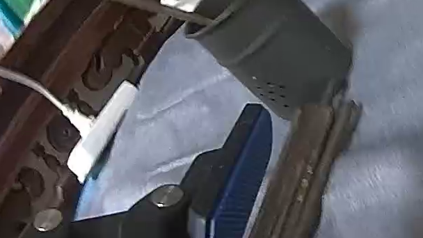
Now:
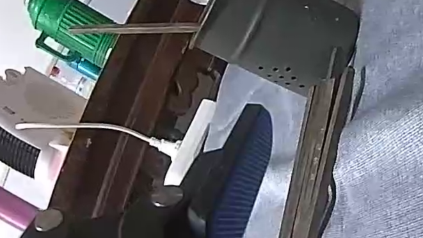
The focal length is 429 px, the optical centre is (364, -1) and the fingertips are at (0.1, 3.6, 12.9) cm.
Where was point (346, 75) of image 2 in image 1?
[347, 108]
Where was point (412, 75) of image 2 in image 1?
out of view
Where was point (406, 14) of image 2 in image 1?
[414, 66]
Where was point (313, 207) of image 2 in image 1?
[300, 227]
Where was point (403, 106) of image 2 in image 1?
[412, 150]
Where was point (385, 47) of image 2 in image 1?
[388, 91]
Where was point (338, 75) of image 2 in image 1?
[335, 105]
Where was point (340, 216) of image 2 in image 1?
out of view
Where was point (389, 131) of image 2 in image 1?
[394, 170]
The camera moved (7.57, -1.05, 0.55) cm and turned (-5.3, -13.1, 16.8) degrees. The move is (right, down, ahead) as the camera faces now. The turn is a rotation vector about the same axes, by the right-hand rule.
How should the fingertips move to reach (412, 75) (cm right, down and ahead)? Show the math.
Match in image 1: out of view, so can't triangulate
Depth: about 21.6 cm
Right of the camera = (x - centre x) * depth / focal length = (412 - 364) * 21.6 / 429 = 2.4 cm
Down from the camera = (y - centre y) * depth / focal length = (75 - (-1)) * 21.6 / 429 = 3.8 cm
Offset = (right, down, depth) - fingertips = (2.4, 3.8, 21.6) - (0.1, 3.6, 12.9) = (2.3, 0.2, 8.7) cm
Would the fingertips close on that exact spot? no
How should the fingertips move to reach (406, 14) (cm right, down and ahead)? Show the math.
Match in image 1: (414, 66)
Lens distortion: small
Without the rotation = (414, 66) rotated by (5.3, 13.1, -16.8) degrees = (528, -4)
Parallax in x = 528 - 406 = 122 px
Pixels from centre = 528 - 364 = 164 px
Depth = (focal length * move right - pixels from centre * move ahead) / parallax = (429 * 7.57 - 164 * 0.55) / 122 = (3247.53 - 90.2) / 122 = 3157.33 / 122 = 25.9 cm
Right of the camera = (x - centre x) * depth / focal length = (406 - 364) * 25.9 / 429 = 2.5 cm
Down from the camera = (y - centre y) * depth / focal length = (14 - (-1)) * 25.9 / 429 = 0.9 cm
Offset = (right, down, depth) - fingertips = (2.5, 0.9, 25.9) - (0.1, 3.6, 12.9) = (2.4, -2.7, 13.0) cm
Would the fingertips close on that exact spot? no
